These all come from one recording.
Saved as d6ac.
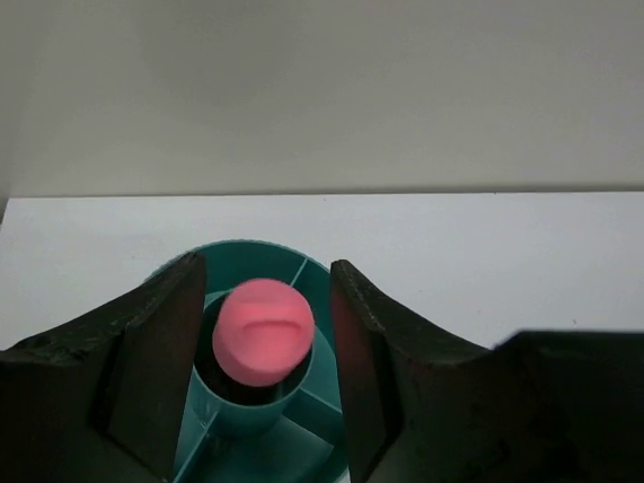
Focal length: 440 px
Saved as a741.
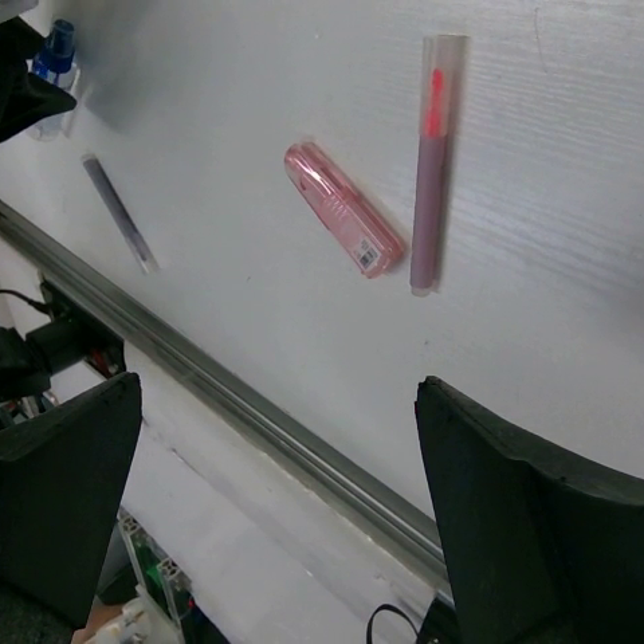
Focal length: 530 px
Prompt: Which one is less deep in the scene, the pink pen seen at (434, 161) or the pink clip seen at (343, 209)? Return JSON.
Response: {"result": "pink pen"}

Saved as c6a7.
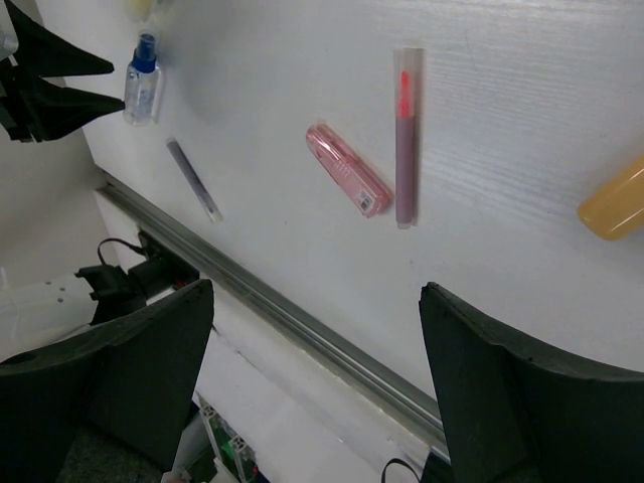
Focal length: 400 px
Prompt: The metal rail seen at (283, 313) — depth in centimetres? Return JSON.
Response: {"result_cm": 49.4}

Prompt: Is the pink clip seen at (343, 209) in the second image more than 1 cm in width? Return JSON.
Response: {"result": true}

